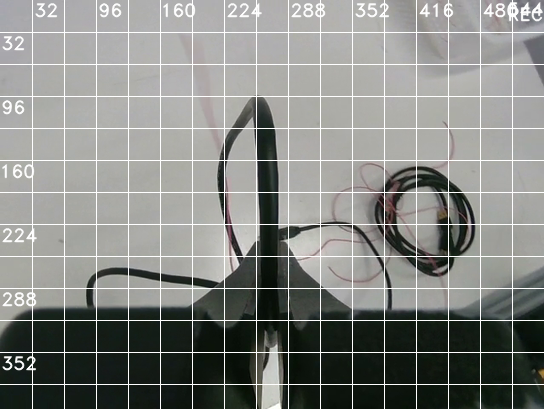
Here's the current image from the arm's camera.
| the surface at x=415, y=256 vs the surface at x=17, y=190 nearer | surface at x=17, y=190 |
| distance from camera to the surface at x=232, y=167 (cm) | 44.2 |
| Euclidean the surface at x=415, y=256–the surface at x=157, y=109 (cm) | 41.5 |
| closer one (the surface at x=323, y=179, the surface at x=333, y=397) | surface at x=333, y=397 |
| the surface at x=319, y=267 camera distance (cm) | 44.4 |
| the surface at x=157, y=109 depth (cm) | 43.6 |
